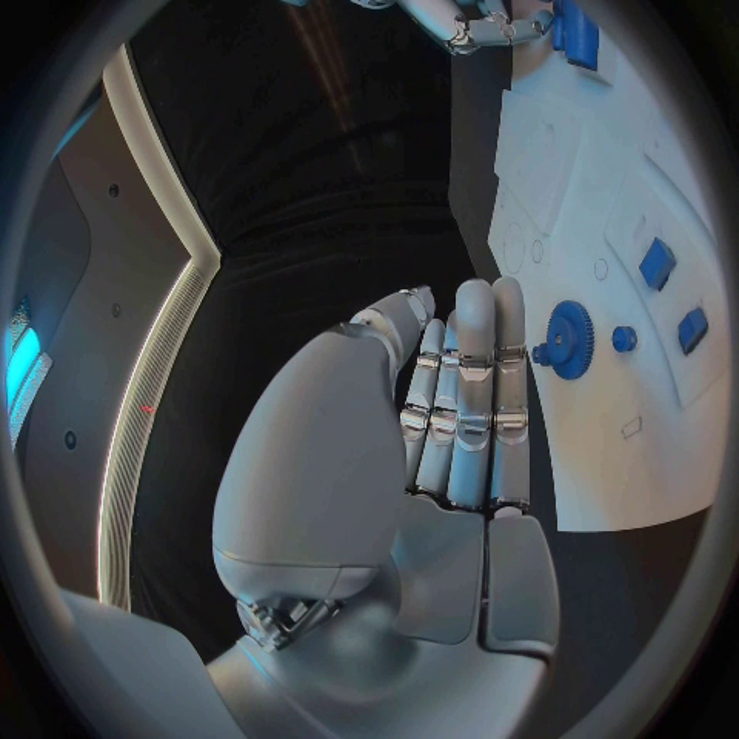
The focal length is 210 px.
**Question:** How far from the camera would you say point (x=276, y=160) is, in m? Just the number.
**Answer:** 0.988

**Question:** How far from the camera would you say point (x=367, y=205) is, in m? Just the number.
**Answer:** 1.041

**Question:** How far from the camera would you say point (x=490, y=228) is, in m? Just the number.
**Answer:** 0.311

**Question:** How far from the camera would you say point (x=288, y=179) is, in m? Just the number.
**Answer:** 1.058

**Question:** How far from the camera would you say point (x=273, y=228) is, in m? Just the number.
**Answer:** 1.271

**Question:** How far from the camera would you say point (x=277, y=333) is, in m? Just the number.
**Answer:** 0.883

